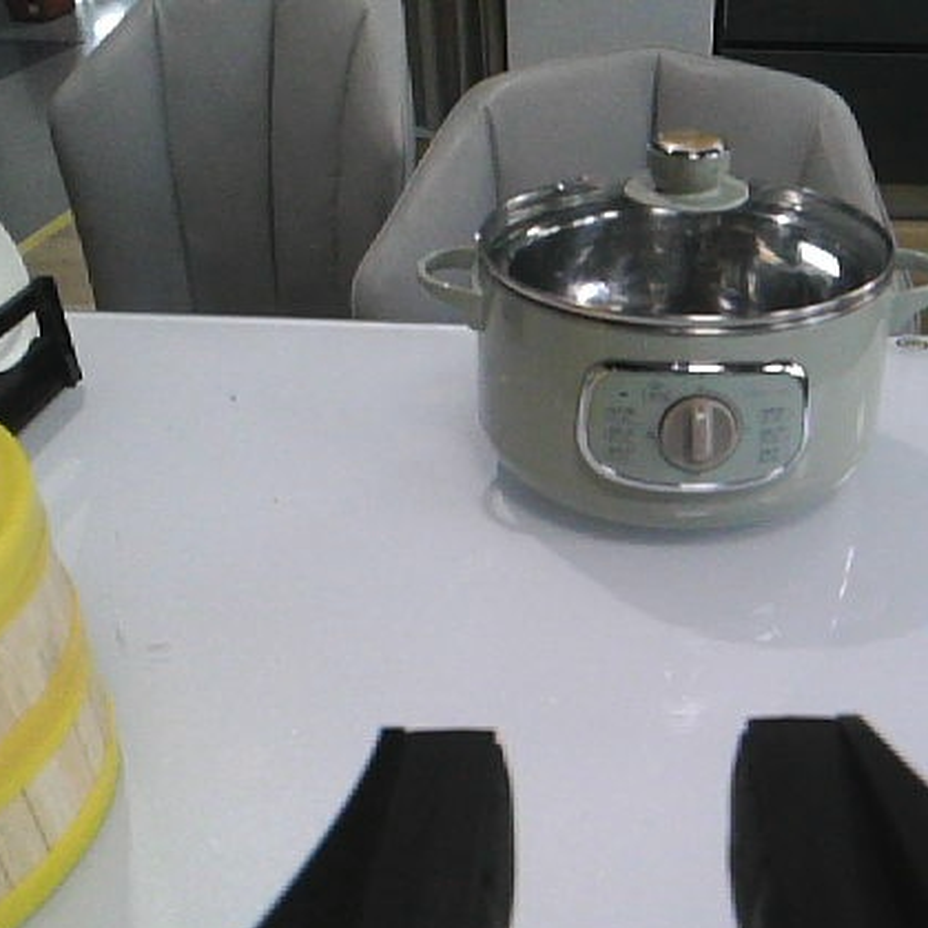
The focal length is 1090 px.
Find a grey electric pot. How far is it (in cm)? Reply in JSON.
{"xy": [683, 322], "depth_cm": 53.8}
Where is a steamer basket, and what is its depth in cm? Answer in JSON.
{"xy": [7, 718], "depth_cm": 38.7}
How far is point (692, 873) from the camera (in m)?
0.429
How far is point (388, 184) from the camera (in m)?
1.316
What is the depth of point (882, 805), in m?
0.095
